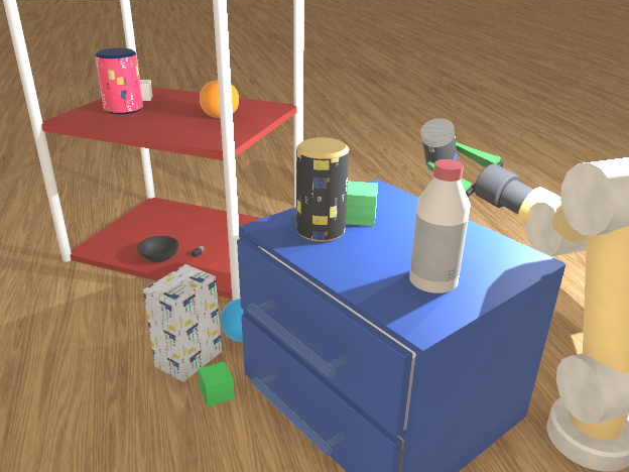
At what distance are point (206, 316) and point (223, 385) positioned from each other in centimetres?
11.2

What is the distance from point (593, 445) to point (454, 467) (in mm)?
186

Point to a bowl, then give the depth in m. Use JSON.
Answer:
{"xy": [158, 248], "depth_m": 1.225}

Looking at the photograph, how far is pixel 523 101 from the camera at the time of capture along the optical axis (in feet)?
7.508

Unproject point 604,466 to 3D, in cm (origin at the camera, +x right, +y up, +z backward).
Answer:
(37.6, -29.9, -76.5)

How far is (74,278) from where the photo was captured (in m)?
1.158

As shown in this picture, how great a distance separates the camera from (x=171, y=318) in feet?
2.805

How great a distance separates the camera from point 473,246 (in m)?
0.770

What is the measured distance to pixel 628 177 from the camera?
26.42 inches

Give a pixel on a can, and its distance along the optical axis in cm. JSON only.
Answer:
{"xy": [322, 189], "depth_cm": 73.4}

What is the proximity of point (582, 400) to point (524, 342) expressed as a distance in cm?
11.0

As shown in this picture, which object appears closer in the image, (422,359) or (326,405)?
(422,359)

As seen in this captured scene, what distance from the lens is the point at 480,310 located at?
2.120ft

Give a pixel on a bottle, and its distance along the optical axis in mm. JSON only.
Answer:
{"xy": [439, 230], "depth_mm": 636}

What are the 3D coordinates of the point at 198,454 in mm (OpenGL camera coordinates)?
(-156, -292, -789)

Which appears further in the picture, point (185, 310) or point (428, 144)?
point (428, 144)

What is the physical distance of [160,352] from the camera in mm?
911

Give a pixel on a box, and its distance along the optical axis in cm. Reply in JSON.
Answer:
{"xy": [183, 321], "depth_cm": 86.8}

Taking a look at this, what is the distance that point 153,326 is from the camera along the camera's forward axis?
0.892m

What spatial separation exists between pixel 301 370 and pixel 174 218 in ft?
2.301
